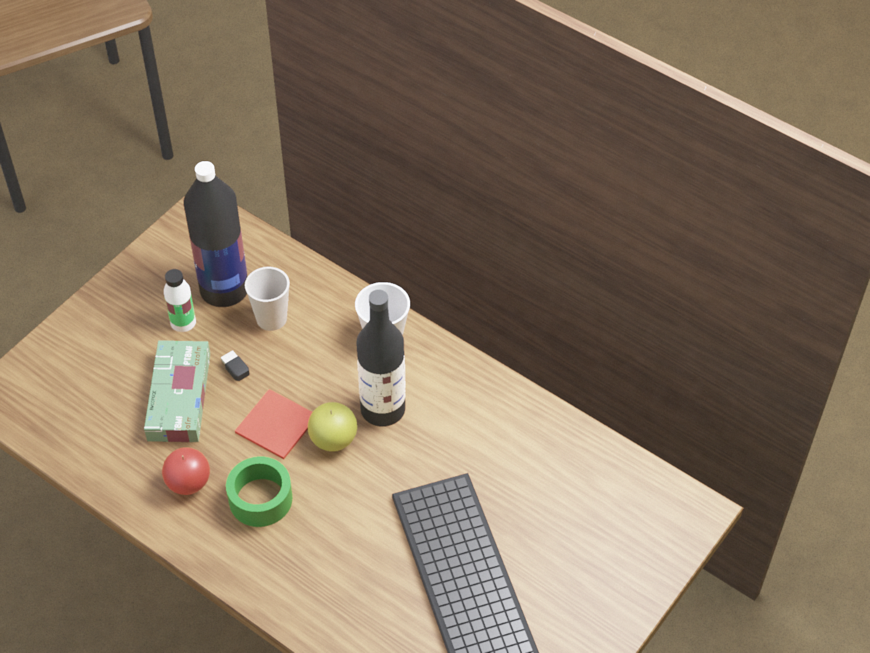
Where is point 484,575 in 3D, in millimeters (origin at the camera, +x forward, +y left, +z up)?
(2470, -77, -386)

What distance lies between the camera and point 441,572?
8.114ft

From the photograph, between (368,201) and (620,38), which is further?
(620,38)

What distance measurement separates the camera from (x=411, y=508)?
8.340ft

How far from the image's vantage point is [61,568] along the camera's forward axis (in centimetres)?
325.4

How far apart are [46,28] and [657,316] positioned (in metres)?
1.609

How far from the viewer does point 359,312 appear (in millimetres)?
2688

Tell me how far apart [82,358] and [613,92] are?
101.5 cm

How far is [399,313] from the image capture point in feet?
9.030

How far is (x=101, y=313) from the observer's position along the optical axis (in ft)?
9.183

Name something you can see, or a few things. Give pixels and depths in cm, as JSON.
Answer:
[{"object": "bottle", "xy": [380, 365], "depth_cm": 251.7}]

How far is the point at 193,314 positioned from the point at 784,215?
1.024 meters

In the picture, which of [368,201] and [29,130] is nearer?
[368,201]

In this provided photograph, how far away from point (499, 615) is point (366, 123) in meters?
0.992

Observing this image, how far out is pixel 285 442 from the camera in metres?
2.628

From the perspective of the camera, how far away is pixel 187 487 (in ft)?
8.312

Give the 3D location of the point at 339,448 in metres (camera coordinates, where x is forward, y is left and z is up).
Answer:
(2.597, 0.155, -0.199)

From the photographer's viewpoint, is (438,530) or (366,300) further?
(366,300)
